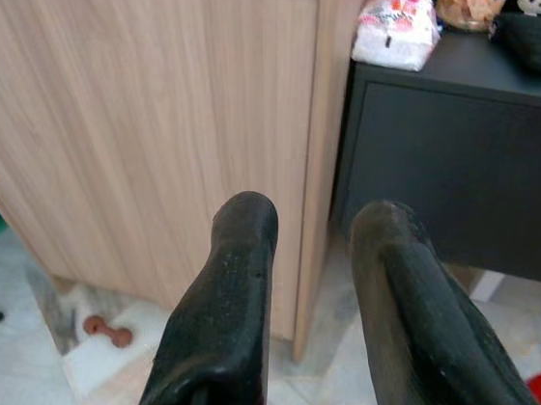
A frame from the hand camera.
Q1. Tell me the distance between the camera and the spot at pixel <38, 247>. Use mm.
A1. 768 millimetres

Q2. From this vantage point, how far off is the spot at pixel <51, 373> in mm?
A2. 788 millimetres

Q3. Compare the depth of the spot at pixel <164, 112> and the spot at pixel <344, 394>; which is closer to the camera?
A3. the spot at pixel <164, 112>

Q4. Find how much deeper the spot at pixel <301, 316> is than the spot at pixel <282, 43> in this image. Use mm.
A4. 291 millimetres

